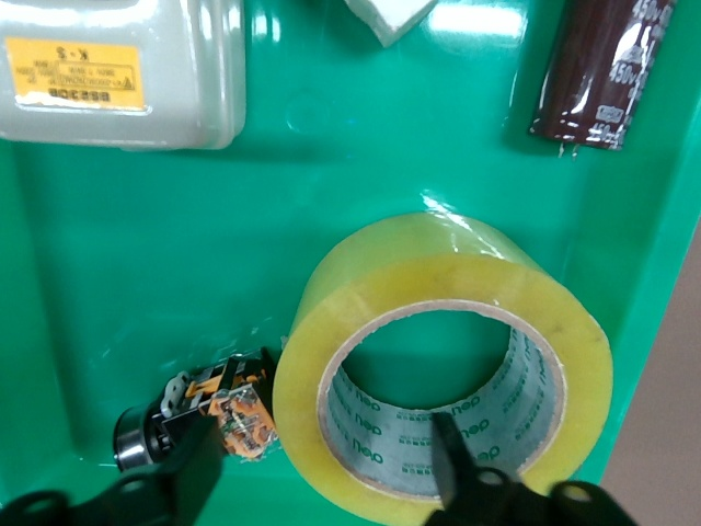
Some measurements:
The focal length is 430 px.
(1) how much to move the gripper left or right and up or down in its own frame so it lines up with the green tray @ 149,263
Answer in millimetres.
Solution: Left 72mm / up 63mm
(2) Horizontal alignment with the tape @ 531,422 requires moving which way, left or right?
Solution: Right
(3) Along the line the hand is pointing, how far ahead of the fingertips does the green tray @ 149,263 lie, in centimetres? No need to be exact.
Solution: 1cm
